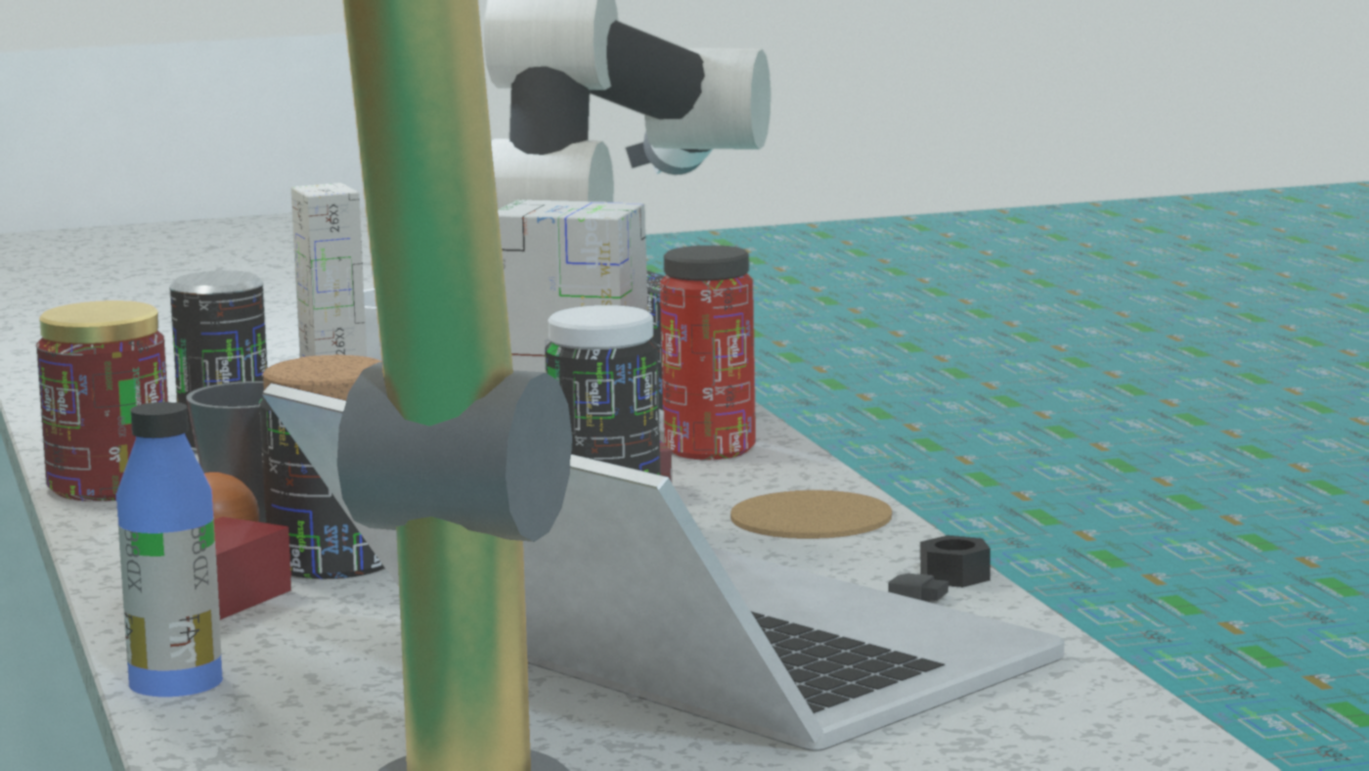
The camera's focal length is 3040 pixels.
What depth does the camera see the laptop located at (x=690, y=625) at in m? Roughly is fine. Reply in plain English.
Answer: 1.5 meters, roughly.
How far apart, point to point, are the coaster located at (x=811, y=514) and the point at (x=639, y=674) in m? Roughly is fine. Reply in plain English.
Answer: About 0.4 meters, straight-line.
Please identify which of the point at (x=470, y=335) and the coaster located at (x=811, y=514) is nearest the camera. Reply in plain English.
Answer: The point at (x=470, y=335), it seems.
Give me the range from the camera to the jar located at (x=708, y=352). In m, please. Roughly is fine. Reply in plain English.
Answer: Roughly 2.1 meters from the viewpoint.
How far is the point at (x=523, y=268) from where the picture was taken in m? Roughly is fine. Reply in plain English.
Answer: Estimated at 2.1 meters.
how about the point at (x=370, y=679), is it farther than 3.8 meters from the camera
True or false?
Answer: false
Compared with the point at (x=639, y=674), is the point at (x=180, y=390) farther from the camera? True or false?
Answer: true
